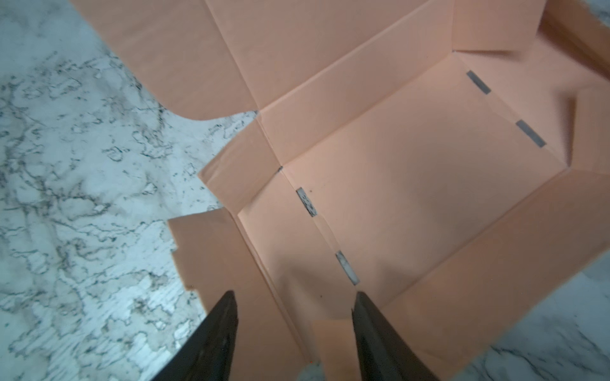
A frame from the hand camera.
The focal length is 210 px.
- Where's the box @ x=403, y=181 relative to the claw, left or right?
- Right
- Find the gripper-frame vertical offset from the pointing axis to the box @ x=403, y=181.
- Up by 0.026 m
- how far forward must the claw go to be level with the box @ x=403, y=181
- Roughly 0.066 m
